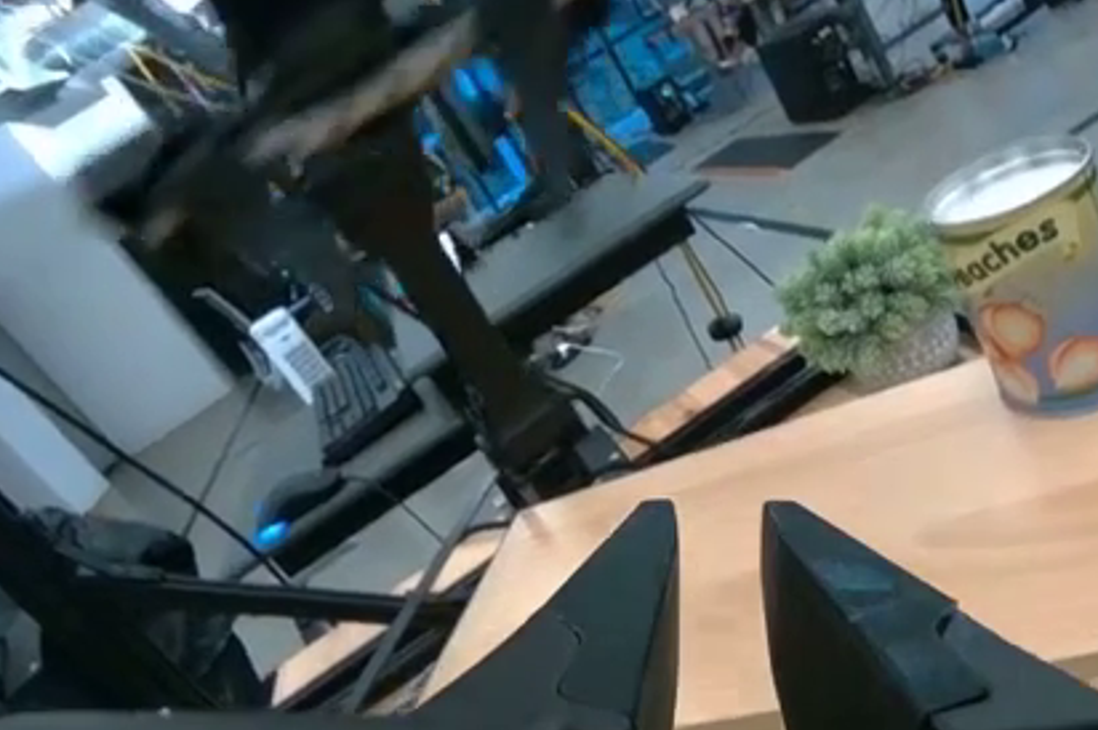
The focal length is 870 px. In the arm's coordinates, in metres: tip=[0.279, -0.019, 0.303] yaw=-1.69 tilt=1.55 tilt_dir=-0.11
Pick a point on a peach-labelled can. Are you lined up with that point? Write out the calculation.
Peach-labelled can: at (1040, 273)
Spot straight below the gripper: below the image
Gap right in the image ≈ 0.112 m
Gap up in the image ≈ 0.235 m
Image right, in the arm's axes = (cos(yaw), sin(yaw)) = (cos(-1.69), sin(-1.69)) = (-0.119, -0.993)
Image up, in the arm's axes = (-sin(yaw), cos(yaw)) = (0.993, -0.119)
Move = gap right · image right + gap up · image up = 0.112 · (-0.119, -0.993) + 0.235 · (0.993, -0.119) = (0.220, -0.139) m
Target = tip + move = (0.279, -0.019) + (0.220, -0.139) = (0.499, -0.158) m
Distance to move = √(0.220² + (-0.139)²) = 0.260 m
Lined up (within 0.02 m)? 0.260 ≥ 0.02, so no
